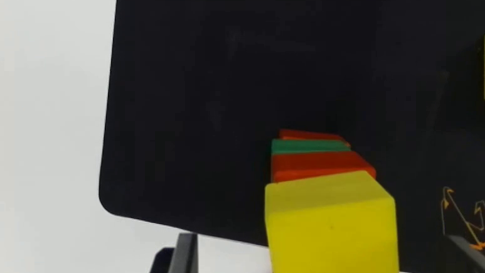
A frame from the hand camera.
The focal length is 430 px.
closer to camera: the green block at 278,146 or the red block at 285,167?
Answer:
red block
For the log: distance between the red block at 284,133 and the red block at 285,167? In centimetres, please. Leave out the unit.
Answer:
11.8
